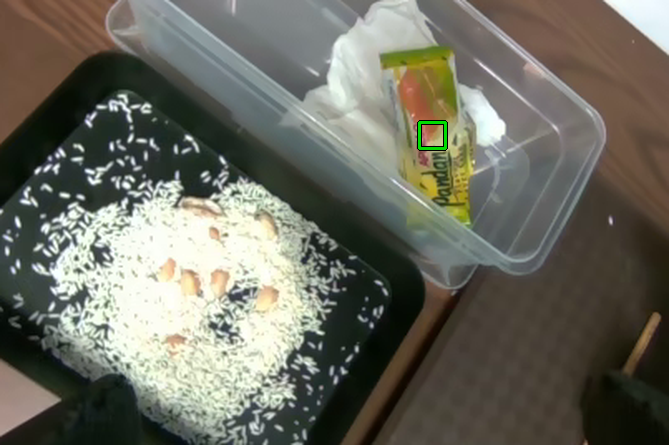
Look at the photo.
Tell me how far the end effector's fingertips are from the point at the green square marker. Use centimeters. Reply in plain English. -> About 31.9 cm from the point at the green square marker.
